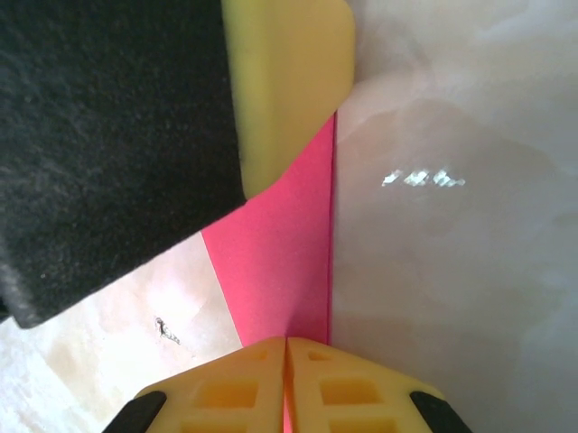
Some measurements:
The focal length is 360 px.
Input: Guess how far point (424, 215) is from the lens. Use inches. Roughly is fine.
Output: roughly 3in
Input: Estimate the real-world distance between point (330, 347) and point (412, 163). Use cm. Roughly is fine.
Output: roughly 5cm
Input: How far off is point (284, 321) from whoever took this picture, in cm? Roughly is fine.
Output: roughly 9cm
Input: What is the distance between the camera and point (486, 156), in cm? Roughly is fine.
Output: roughly 7cm
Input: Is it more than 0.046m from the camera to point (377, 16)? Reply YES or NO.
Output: YES
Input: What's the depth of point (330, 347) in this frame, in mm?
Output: roughly 83mm
